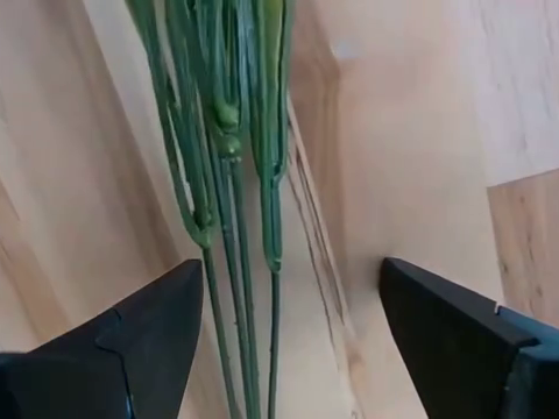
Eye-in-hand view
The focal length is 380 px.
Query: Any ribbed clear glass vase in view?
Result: no
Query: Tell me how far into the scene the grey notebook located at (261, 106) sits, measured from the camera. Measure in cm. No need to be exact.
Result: not in this picture
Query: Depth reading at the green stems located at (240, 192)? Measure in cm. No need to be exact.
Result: 10 centimetres
